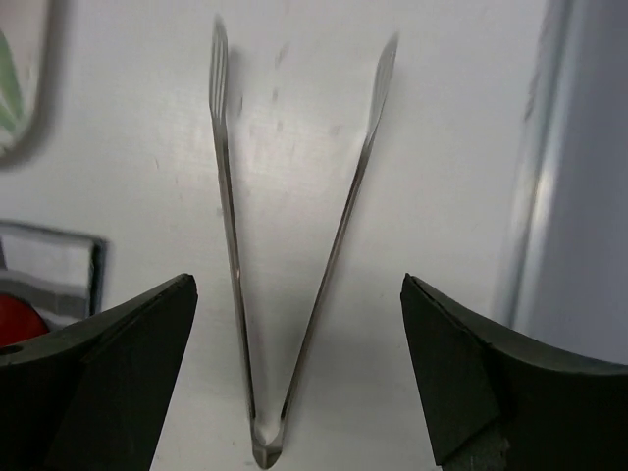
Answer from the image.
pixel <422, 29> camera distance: 239 millimetres
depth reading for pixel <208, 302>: 251 millimetres
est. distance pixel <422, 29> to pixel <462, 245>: 139 millimetres
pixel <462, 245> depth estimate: 252 millimetres
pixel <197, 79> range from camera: 240 millimetres
